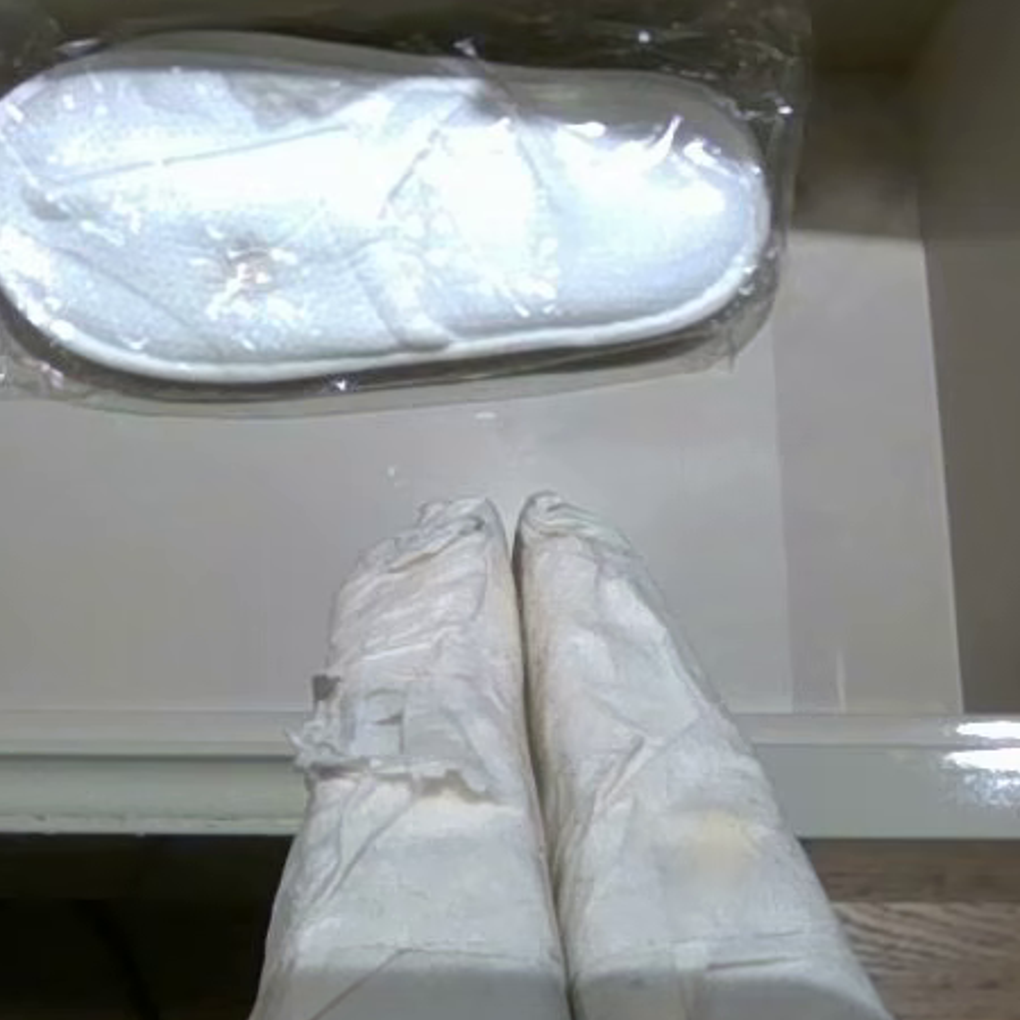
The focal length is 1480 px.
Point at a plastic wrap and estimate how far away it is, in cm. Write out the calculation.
Position in the image: (332, 205)
Opposite edges: (375, 13), (382, 396)
Apparent span = √((382 − 375)² + (396 − 13)²) = 383 px
Real span ≈ 13.6 cm
Depth = focal length × real span / apparent span = 1480 × 13.6 / 383 = 52.6 cm
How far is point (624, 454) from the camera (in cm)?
51.5
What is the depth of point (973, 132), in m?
0.486
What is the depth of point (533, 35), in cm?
51.1
